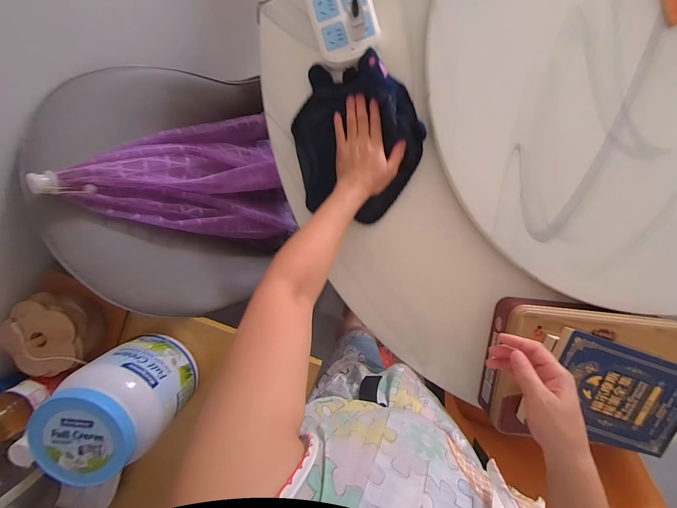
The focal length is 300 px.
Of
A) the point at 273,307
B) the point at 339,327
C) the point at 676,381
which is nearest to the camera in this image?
the point at 273,307

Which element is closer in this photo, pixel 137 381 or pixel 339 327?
pixel 137 381

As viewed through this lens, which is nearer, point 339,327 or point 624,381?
point 624,381

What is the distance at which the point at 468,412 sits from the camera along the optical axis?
2.595 ft

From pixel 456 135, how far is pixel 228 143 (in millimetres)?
444

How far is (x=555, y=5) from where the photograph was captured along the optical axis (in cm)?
42.2

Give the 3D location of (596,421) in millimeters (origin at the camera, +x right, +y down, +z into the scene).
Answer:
(390, 253, 450)

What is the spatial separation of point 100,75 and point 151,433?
50.8cm

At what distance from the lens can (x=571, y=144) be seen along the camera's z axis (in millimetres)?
449

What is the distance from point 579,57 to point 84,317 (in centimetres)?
85.0

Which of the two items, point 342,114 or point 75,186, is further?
point 342,114

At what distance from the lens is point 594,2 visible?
1.378ft

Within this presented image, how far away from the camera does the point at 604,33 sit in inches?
16.72

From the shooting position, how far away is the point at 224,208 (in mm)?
564

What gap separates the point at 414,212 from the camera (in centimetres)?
50.2

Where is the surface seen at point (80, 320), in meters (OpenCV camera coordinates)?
(-0.411, 0.106, 0.474)

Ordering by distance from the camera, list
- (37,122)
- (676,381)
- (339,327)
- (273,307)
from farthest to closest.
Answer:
(339,327)
(676,381)
(37,122)
(273,307)

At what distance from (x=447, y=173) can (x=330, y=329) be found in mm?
723

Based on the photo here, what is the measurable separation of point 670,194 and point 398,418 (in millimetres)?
533

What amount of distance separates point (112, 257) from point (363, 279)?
391 millimetres

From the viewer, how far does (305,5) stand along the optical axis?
440 millimetres

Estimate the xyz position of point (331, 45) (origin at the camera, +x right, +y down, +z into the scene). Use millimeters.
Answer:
(-11, -314, 448)

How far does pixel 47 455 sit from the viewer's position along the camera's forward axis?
362mm
